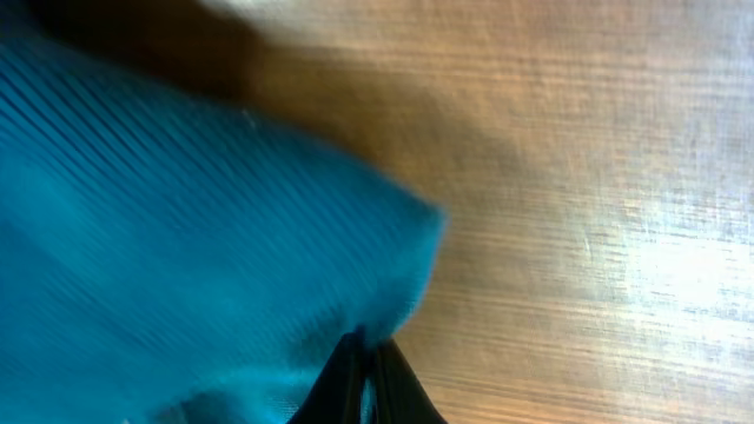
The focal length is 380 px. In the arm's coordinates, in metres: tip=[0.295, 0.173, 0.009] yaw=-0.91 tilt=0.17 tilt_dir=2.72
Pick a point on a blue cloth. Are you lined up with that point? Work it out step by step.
Blue cloth: at (210, 243)
Where the gripper would land: (384, 295)
Error right in the image ≈ -0.041 m
Error up in the image ≈ 0.023 m
Image right, in the arm's axes = (cos(yaw), sin(yaw)) = (cos(-0.91), sin(-0.91)) = (0.614, -0.790)
Image up, in the arm's axes = (-sin(yaw), cos(yaw)) = (0.790, 0.614)
Move = error right × image right + error up × image up = -0.041 × (0.614, -0.790) + 0.023 × (0.790, 0.614) = (-0.007, 0.047) m
New position = tip + move = (0.295, 0.173) + (-0.007, 0.047) = (0.288, 0.220) m
Distance to move = √((-0.007)² + 0.047²) = 0.048 m
Lined up (within 0.02 m)? 0.048 ≥ 0.02, so no
